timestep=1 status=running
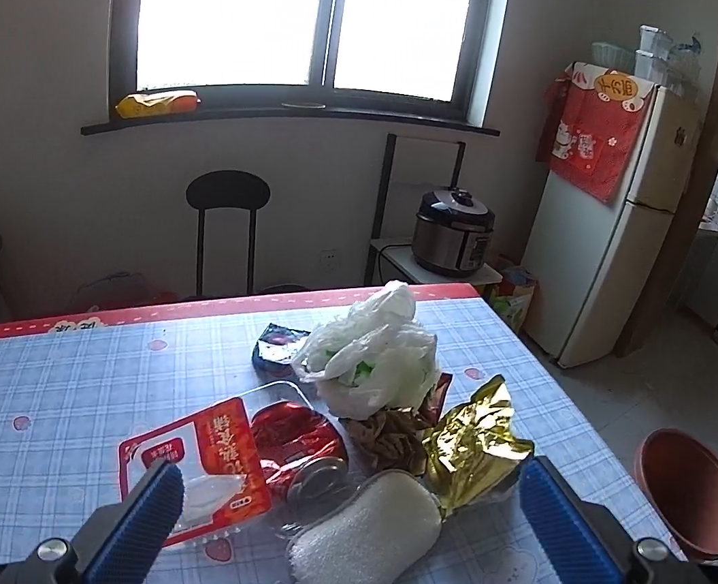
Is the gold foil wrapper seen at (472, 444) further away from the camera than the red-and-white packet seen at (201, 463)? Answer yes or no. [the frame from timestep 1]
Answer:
yes
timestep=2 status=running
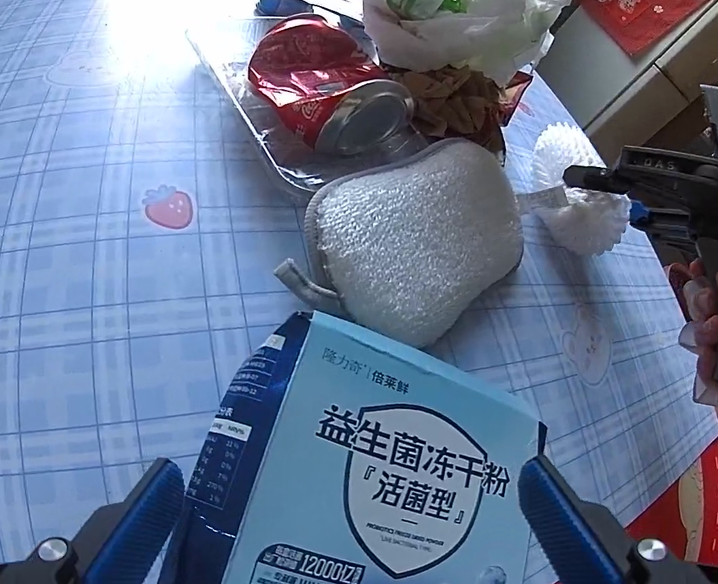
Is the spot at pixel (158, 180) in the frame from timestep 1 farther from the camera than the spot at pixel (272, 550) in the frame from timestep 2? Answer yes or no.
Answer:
yes
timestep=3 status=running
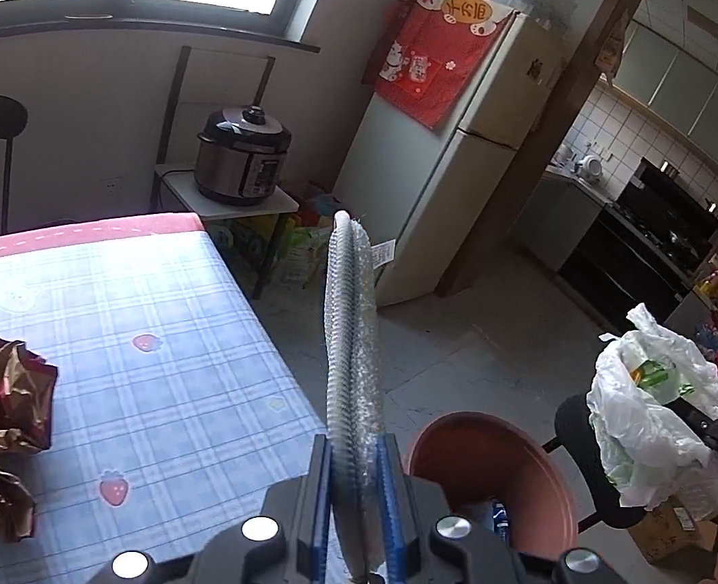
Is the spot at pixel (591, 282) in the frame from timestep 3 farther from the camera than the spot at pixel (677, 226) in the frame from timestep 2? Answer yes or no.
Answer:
yes
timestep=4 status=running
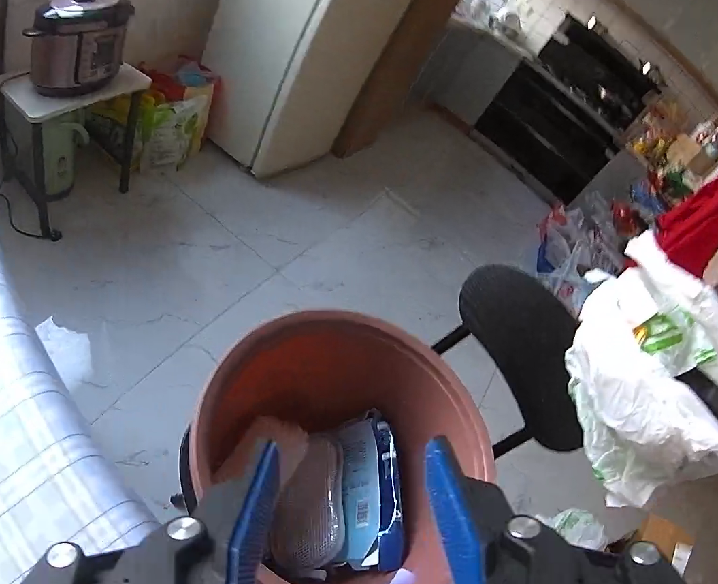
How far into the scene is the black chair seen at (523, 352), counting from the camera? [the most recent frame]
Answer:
46.2 centimetres
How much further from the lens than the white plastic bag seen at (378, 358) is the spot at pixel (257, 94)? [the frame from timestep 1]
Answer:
91.9 centimetres
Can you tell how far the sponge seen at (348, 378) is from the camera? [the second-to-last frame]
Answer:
11.7 centimetres
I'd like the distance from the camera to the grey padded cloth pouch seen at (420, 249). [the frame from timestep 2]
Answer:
19.5 centimetres
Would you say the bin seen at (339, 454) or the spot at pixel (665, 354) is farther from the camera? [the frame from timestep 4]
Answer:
the bin seen at (339, 454)
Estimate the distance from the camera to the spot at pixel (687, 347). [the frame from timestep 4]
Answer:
16.7 centimetres
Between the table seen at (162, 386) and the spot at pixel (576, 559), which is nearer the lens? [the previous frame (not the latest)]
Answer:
the spot at pixel (576, 559)
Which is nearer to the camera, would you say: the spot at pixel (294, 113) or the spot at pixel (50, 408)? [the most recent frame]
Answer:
the spot at pixel (50, 408)
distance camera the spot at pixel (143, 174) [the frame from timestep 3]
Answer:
131.8 centimetres
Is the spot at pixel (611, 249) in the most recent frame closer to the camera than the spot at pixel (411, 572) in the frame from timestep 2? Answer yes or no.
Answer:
no
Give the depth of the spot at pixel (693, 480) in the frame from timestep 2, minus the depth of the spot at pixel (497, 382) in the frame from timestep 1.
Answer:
-16.6 centimetres
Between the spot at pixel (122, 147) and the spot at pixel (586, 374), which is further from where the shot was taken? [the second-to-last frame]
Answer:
the spot at pixel (586, 374)
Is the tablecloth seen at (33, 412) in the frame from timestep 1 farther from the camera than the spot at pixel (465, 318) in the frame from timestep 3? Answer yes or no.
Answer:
no
